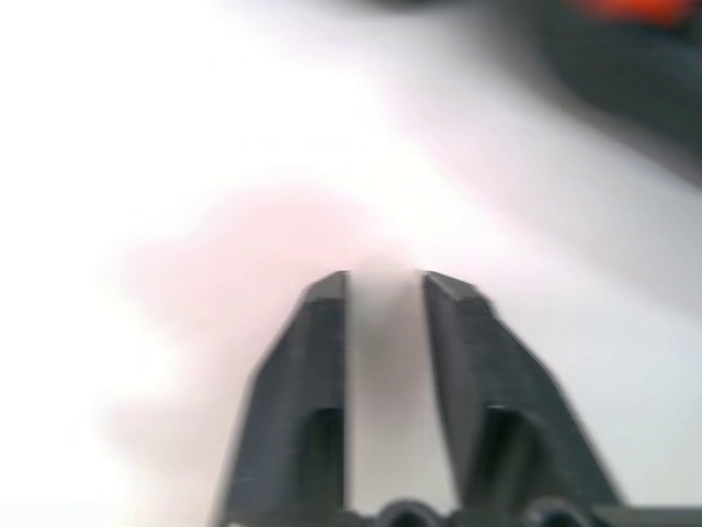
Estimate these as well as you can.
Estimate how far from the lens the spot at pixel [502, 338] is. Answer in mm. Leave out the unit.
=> 72
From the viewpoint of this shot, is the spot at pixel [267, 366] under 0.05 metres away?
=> No
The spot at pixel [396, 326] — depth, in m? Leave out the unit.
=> 0.098
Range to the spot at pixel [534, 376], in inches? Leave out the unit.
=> 2.7
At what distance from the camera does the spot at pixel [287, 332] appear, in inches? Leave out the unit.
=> 2.9
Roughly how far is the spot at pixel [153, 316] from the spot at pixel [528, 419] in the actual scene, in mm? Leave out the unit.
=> 81
